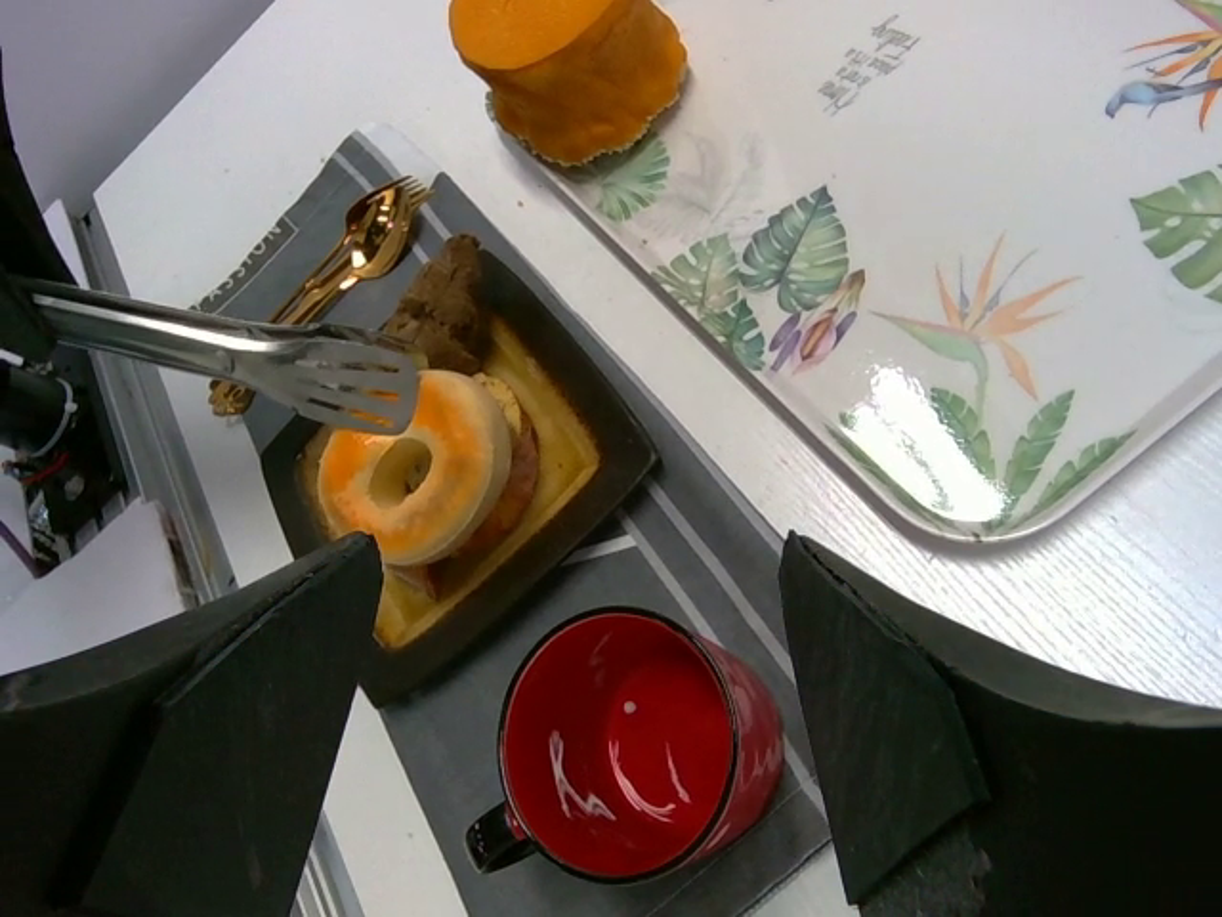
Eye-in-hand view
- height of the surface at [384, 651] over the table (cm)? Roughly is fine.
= 2
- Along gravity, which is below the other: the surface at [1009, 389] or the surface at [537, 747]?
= surface at [1009, 389]
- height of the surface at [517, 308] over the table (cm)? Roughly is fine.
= 2
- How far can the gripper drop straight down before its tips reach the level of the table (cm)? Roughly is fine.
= 20
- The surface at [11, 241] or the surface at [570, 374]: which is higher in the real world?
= surface at [11, 241]
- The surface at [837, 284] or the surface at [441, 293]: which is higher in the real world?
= surface at [441, 293]
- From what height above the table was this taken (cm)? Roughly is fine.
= 33
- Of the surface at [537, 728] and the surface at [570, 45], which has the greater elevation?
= surface at [570, 45]
